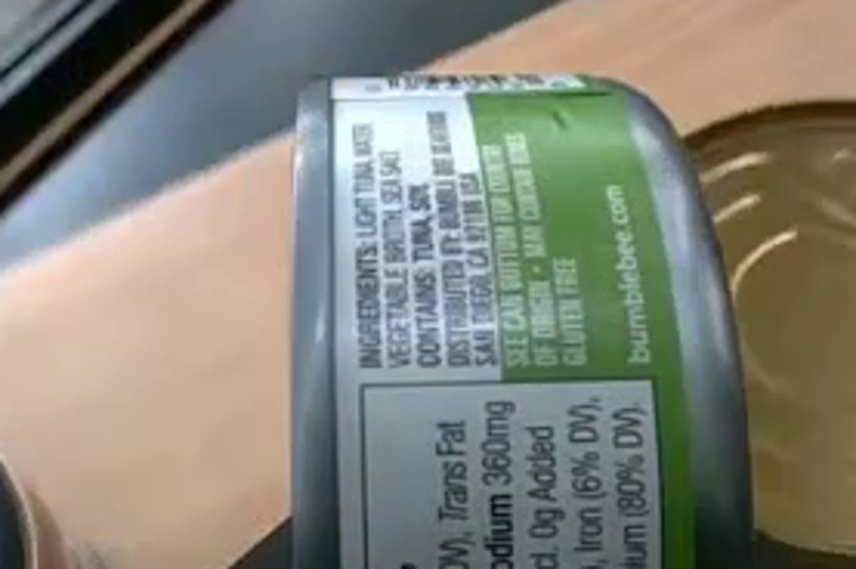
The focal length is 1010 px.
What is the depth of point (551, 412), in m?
0.074
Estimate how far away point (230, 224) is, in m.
0.239
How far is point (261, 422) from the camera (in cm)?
20.4
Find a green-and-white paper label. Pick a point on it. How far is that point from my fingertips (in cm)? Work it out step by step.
Where the fingertips would meet: pixel (502, 540), depth: about 11.0 cm
Green-and-white paper label: pixel (508, 366), depth: about 7.5 cm
Forward = object depth - fingertip depth = 7.5 - 11.0 = -3.5 cm
Right of the fingertips: about -0.3 cm
Down from the fingertips: about -1.9 cm
Straight-line distance = sqrt(forward^2 + right^2 + down^2) = sqrt((-3.5)^2 + (-0.3)^2 + (-1.9)^2) = 4.0 cm
